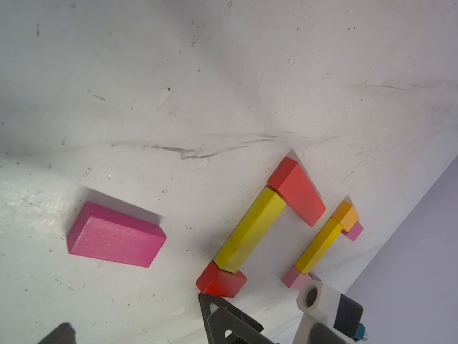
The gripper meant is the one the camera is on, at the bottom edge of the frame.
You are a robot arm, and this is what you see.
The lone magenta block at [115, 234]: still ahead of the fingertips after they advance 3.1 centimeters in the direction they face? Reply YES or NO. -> YES
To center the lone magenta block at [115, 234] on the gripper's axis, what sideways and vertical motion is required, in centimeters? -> Left by 5.1 centimeters; up by 0.4 centimeters
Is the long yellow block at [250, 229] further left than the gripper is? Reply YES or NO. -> NO
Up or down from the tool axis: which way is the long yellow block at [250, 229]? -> Down
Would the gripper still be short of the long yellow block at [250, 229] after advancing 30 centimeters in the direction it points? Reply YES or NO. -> NO
